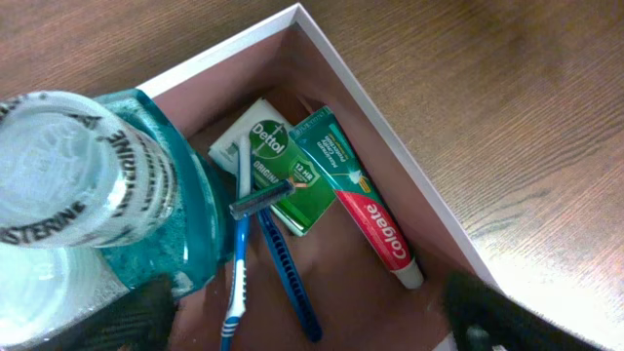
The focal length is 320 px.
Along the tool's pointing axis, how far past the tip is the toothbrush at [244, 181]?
109 mm.
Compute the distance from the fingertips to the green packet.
127 mm.
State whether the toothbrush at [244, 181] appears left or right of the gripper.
Left.
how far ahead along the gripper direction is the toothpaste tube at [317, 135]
125 mm.
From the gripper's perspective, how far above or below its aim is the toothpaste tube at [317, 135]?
Up 6 mm.
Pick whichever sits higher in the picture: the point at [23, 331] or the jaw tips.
The jaw tips.
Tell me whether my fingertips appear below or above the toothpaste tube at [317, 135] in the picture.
Below.
